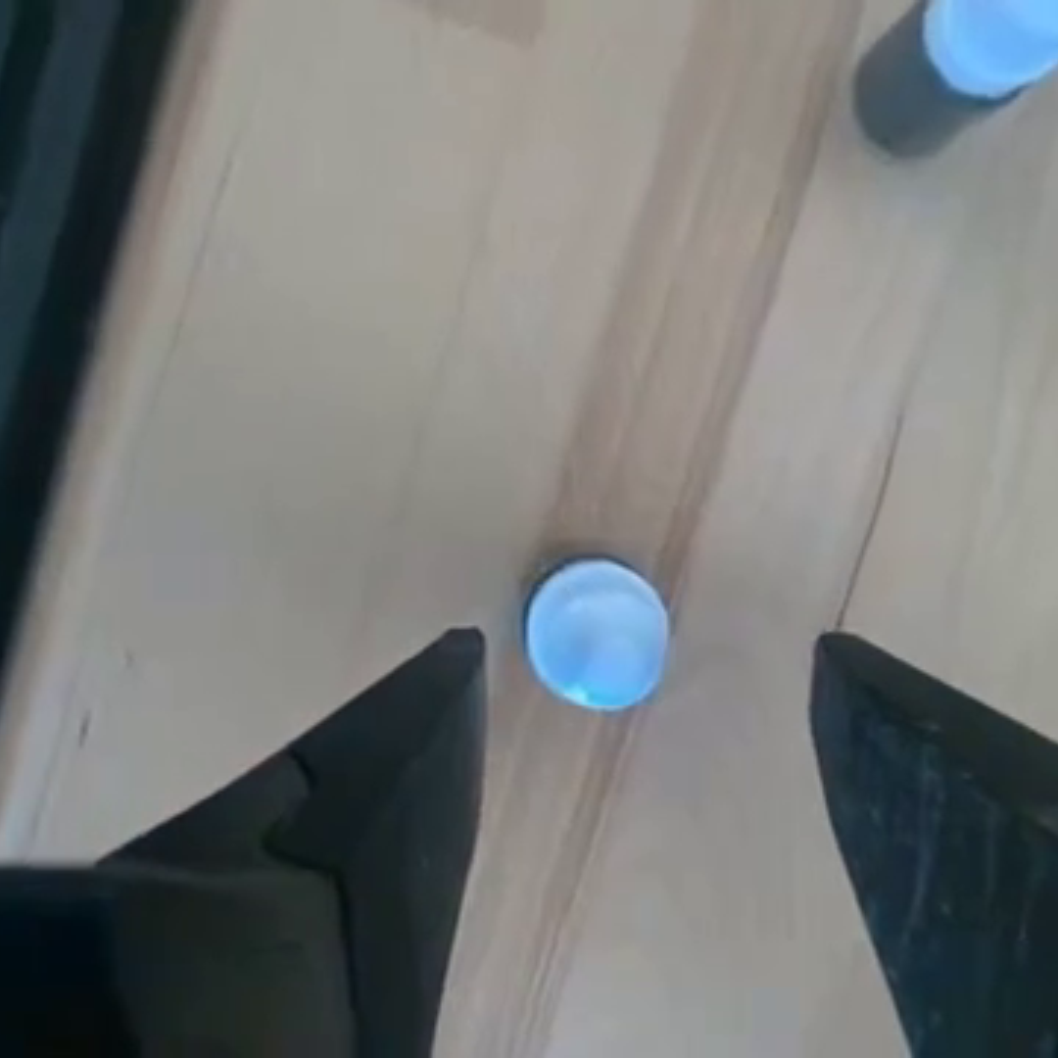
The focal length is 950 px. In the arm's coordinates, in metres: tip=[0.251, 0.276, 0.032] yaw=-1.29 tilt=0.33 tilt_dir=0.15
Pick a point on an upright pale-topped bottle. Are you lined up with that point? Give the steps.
Upright pale-topped bottle: at (595, 630)
Where the gripper would land: (652, 689)
Offset right in the image ≈ -0.007 m
Offset up in the image ≈ 0.007 m
Image right, in the arm's axes = (cos(yaw), sin(yaw)) = (cos(-1.29), sin(-1.29)) = (0.277, -0.961)
Image up, in the arm's axes = (-sin(yaw), cos(yaw)) = (0.961, 0.277)
Move = offset right × image right + offset up × image up = -0.007 × (0.277, -0.961) + 0.007 × (0.961, 0.277) = (0.005, 0.009) m
Target = tip + move = (0.251, 0.276) + (0.005, 0.009) = (0.256, 0.285) m
Distance to move = √(0.005² + 0.009²) = 0.010 m
Lined up (within 0.02 m)? 0.010 < 0.02, so yes
